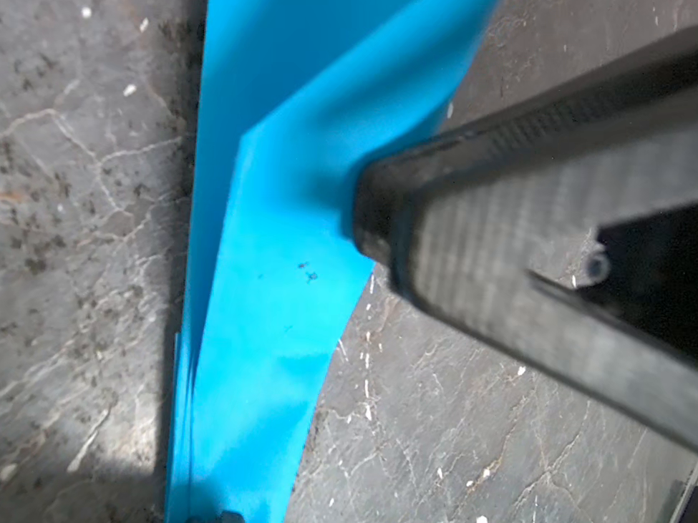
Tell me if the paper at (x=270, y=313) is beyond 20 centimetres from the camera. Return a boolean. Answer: false
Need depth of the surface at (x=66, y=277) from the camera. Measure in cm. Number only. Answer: 7.1
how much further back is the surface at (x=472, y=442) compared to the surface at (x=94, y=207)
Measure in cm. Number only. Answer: 10.6
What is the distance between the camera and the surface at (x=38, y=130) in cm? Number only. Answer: 6.7
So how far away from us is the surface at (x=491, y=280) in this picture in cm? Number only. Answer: 6.9
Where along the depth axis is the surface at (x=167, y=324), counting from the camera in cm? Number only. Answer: 8.6
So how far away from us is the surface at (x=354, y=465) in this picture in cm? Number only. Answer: 13.1
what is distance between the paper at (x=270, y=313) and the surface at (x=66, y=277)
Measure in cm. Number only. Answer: 4.3
